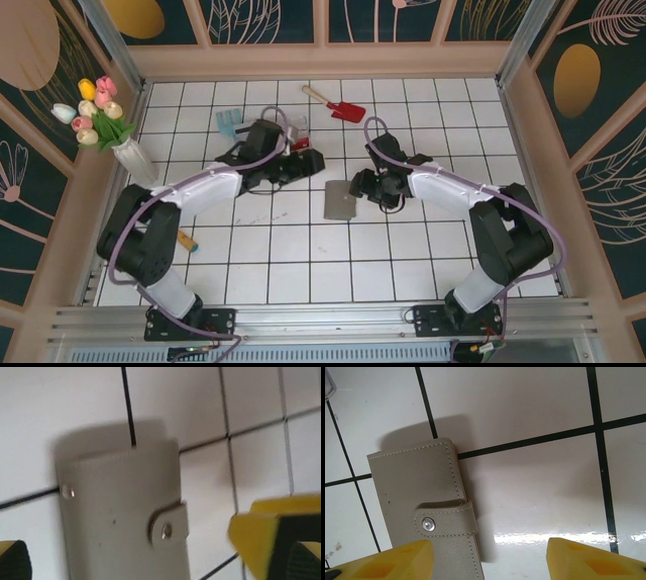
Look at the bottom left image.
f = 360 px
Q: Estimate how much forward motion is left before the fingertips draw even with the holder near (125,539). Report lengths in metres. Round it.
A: Around 0.08 m
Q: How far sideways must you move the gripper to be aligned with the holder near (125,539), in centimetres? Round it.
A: Left: 2 cm
